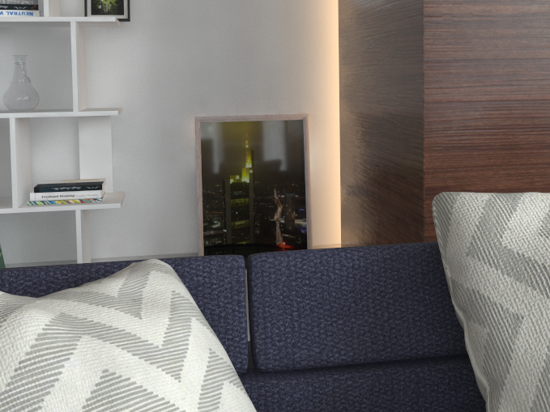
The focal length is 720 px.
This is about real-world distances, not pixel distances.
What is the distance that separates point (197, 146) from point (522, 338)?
7.61 ft

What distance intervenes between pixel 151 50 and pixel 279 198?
2.79 ft

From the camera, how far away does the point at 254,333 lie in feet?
3.47

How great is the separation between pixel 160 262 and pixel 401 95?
55.5 inches

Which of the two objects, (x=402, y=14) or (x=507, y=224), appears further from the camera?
(x=402, y=14)

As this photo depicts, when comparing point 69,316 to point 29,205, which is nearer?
point 69,316

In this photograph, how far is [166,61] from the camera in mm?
3041

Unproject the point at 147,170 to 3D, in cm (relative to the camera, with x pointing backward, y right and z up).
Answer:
(-311, -55, 16)

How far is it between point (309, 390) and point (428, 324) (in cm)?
20

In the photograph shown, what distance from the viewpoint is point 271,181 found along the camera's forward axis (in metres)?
3.17

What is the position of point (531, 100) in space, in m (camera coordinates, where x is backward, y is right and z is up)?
(-2.09, 0.77, 0.31)

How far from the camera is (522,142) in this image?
2104 mm

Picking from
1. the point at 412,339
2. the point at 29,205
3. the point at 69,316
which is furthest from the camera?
the point at 29,205

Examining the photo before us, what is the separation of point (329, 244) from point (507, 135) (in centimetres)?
133

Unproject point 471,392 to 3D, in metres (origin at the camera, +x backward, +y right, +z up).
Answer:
(-1.09, 0.29, -0.27)

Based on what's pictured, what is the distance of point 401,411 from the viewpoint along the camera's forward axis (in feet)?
3.54

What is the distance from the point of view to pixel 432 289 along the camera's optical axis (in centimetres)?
109

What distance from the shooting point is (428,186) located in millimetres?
2085

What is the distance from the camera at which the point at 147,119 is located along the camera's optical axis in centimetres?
307

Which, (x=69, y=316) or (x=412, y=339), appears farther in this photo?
(x=412, y=339)

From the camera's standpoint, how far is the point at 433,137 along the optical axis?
6.76ft

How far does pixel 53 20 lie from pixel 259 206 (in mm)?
1153

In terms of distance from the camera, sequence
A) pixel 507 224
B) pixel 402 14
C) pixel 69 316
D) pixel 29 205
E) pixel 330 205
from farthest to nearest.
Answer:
pixel 330 205 > pixel 29 205 > pixel 402 14 > pixel 507 224 > pixel 69 316
